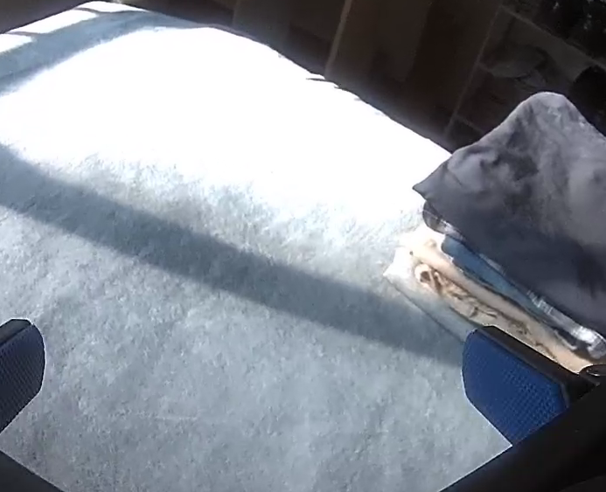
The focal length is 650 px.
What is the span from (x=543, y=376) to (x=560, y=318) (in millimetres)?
464

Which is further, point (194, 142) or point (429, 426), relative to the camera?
point (194, 142)

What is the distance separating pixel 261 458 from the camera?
508mm

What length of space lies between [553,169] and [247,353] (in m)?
0.349

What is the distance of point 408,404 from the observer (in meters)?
0.577

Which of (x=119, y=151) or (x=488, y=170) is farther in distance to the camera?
(x=119, y=151)

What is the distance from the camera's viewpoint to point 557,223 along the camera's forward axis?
1.905 ft

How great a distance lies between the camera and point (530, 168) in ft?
2.031

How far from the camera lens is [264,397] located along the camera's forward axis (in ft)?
1.799

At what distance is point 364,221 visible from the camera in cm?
73.9

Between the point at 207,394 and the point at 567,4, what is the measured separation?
3.822ft

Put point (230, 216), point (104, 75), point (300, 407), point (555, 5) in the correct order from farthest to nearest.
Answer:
point (555, 5)
point (104, 75)
point (230, 216)
point (300, 407)

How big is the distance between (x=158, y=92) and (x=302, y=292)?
0.347 m

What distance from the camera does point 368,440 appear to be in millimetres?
542

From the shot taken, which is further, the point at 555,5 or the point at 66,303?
the point at 555,5

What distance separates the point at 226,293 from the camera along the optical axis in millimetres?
617

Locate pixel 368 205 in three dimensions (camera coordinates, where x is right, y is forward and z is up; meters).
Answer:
(0.076, 0.758, 0.046)

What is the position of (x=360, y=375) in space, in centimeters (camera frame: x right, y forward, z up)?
(5.3, 58.7, -11.7)

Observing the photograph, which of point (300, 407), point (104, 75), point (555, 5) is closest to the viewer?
point (300, 407)

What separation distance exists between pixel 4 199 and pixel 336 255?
13.67 inches

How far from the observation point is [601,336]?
0.519 meters

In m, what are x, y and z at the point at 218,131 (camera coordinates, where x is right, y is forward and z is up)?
(-0.103, 0.788, 0.139)

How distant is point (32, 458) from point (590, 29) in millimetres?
1304
